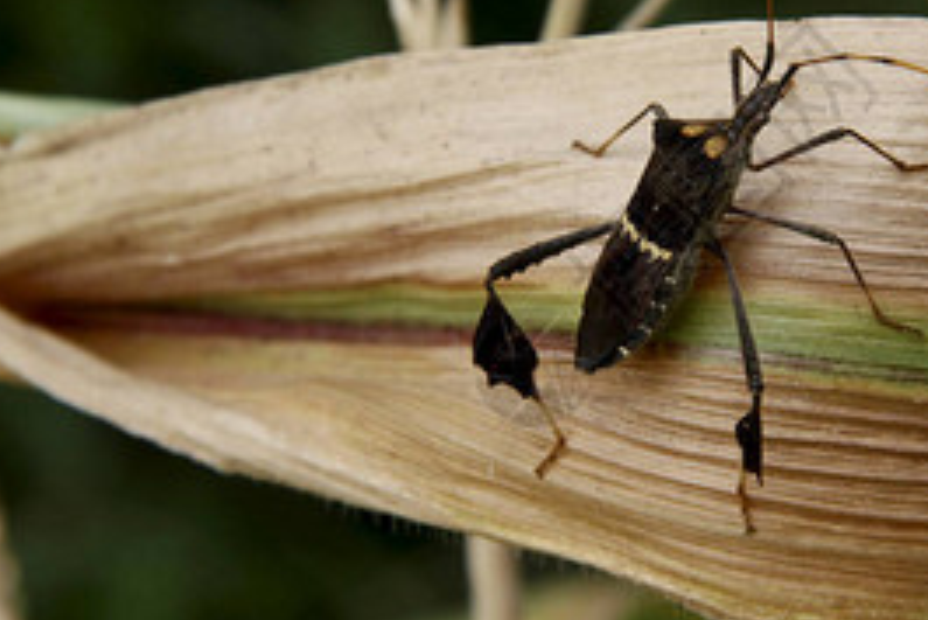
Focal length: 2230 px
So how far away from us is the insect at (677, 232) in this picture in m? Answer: 0.114 meters.
